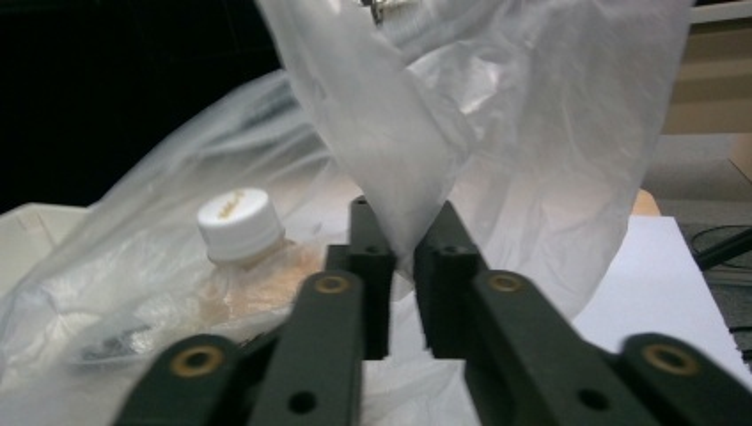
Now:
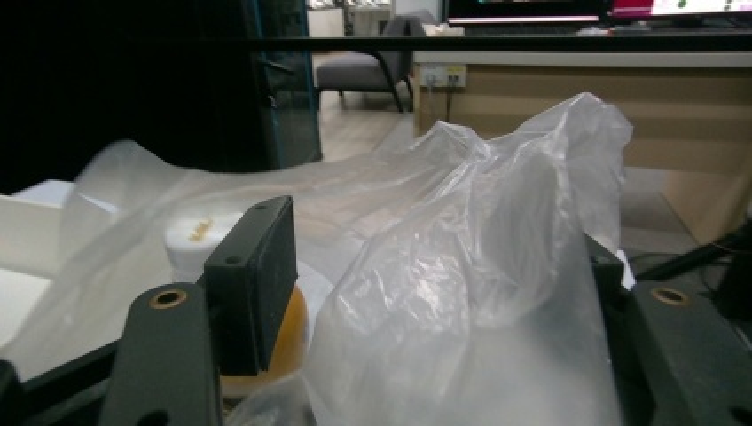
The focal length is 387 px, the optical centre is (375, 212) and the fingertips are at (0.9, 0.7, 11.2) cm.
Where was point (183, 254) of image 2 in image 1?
[216, 235]
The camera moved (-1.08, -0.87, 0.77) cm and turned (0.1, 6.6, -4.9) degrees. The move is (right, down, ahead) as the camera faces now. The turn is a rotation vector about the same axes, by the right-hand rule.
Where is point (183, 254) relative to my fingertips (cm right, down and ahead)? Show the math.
Match in image 1: (216, 235)
Lens distortion: small
Corrected for the turn = (216, 235) rotated by (-0.1, -6.6, 4.9) degrees = (160, 221)
Parallax in y = 221 - 254 = -33 px
Pixels from centre = 221 - 212 = 9 px
Depth = (focal length · move down - pixels from centre · move ahead) / parallax = (387 · (-0.87) - 9 · 0.77) / (-33) = (-336.69 - 6.93) / (-33) = -343.62 / (-33) = 10.4 cm
Right of the camera = (x - centre x) · depth / focal length = (183 - 375) · 10.4 / 387 = -5.2 cm
Down from the camera = (y - centre y) · depth / focal length = (254 - 212) · 10.4 / 387 = 1.1 cm
Offset = (right, down, depth) - fingertips = (-5.2, 1.1, 10.4) - (0.9, 0.7, 11.2) = (-6.1, 0.4, -0.8) cm
Would closing now pinch that exact spot? no
